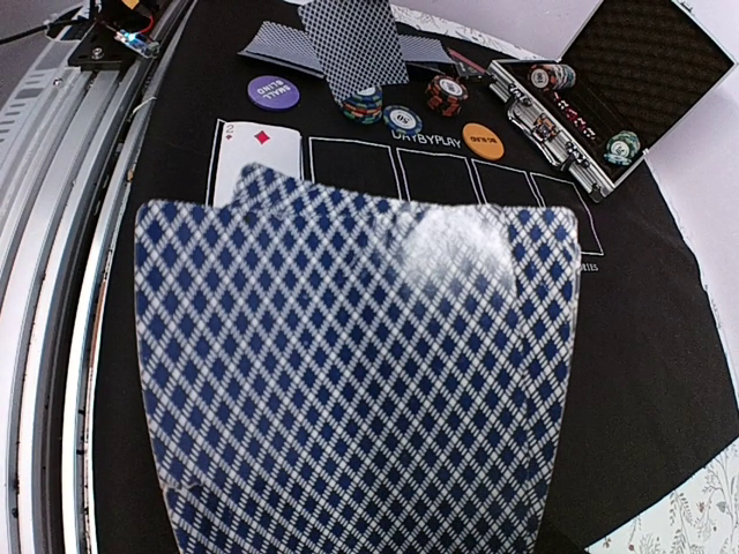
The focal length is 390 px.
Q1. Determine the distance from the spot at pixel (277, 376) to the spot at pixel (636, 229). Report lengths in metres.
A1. 0.509 m

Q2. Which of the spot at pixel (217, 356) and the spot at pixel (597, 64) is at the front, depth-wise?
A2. the spot at pixel (217, 356)

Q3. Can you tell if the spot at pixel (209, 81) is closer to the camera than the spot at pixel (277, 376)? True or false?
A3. false

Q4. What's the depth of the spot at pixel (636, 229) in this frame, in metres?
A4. 0.417 m

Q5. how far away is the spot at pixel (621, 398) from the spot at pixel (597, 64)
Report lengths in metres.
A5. 0.478 m

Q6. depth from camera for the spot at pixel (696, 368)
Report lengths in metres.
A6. 0.348 m

